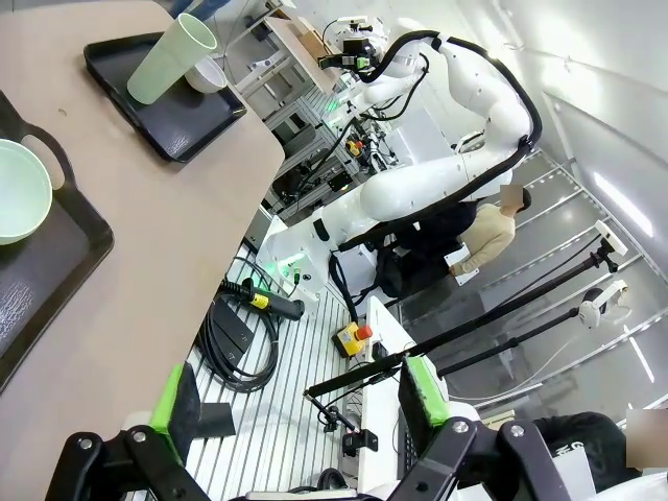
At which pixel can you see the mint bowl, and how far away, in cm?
[21,187], 29.0 cm

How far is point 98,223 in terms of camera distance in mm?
390

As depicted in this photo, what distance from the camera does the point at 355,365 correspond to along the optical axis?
1.05 meters

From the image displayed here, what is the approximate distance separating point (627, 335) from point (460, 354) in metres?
1.69

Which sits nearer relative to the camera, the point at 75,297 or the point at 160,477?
the point at 160,477

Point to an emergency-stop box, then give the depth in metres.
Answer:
(353, 336), 1.054 metres

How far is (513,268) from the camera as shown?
3.71 meters

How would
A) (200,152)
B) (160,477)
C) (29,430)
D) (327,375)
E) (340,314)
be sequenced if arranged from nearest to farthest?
(160,477) → (29,430) → (200,152) → (327,375) → (340,314)

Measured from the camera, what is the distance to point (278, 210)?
2.68 metres

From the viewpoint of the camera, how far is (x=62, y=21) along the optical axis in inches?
18.11

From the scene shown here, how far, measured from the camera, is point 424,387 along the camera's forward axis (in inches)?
4.53

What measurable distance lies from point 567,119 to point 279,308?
3815 mm

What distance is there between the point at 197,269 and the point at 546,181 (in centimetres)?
472.3

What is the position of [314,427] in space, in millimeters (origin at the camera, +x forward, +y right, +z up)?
(804, -27, -384)

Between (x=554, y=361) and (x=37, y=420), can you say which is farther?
(x=554, y=361)

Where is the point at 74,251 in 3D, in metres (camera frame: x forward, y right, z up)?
(0.365, -0.286, 0.009)

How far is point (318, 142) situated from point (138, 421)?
2.33 meters

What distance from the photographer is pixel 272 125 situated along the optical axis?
226.4cm

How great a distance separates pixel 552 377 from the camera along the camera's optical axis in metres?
2.63
